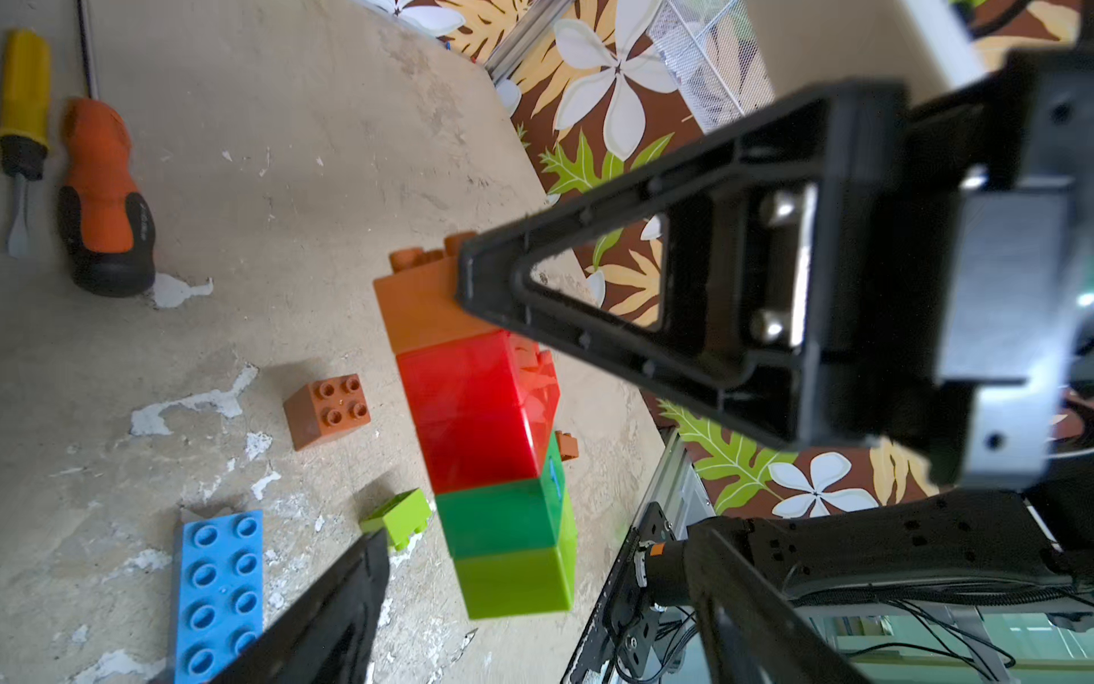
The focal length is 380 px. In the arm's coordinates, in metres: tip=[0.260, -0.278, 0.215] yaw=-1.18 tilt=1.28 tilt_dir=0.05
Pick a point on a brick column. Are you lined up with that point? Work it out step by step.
Brick column: at (480, 426)
Where the gripper would land if lowered straight down: (492, 562)
Gap right in the image ≈ -0.021 m
Gap up in the image ≈ 0.026 m
Image right, in the arm's axes = (cos(yaw), sin(yaw)) = (cos(-1.18), sin(-1.18)) = (0.381, -0.925)
Image up, in the arm's axes = (-sin(yaw), cos(yaw)) = (0.925, 0.381)
Move = gap right × image right + gap up × image up = -0.021 × (0.381, -0.925) + 0.026 × (0.925, 0.381) = (0.016, 0.029) m
Goal = tip + move = (0.260, -0.278) + (0.016, 0.029) = (0.276, -0.249) m
Distance to move = √(0.016² + 0.029²) = 0.033 m
Lined up (within 0.02 m)? 0.033 ≥ 0.02, so no
